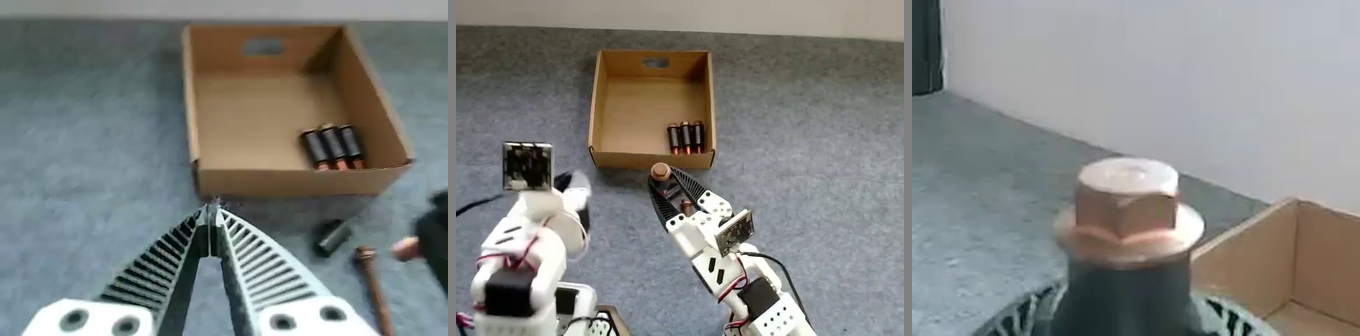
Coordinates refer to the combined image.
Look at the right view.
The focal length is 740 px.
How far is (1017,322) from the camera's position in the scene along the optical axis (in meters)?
0.112

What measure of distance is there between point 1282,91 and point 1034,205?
19.6 centimetres

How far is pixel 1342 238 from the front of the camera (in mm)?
388

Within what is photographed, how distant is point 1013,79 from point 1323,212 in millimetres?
393

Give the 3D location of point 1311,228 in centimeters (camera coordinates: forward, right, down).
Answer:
(39.8, 9.4, 3.3)

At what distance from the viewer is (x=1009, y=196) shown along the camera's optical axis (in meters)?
0.564

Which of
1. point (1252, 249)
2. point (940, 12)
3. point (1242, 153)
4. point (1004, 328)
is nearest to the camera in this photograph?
point (1004, 328)

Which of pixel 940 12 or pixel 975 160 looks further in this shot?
pixel 940 12

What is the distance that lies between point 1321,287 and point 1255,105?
0.570ft

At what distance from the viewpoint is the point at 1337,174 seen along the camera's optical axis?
1.669ft

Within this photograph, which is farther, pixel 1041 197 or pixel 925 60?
pixel 925 60

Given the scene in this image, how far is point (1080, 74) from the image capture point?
0.646 m

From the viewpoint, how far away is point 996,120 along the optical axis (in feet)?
2.413

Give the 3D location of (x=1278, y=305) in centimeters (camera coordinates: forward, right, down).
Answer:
(41.3, 7.9, 7.7)

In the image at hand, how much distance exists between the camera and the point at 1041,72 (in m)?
0.679

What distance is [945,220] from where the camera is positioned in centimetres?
52.2

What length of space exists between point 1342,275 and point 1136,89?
0.889 ft
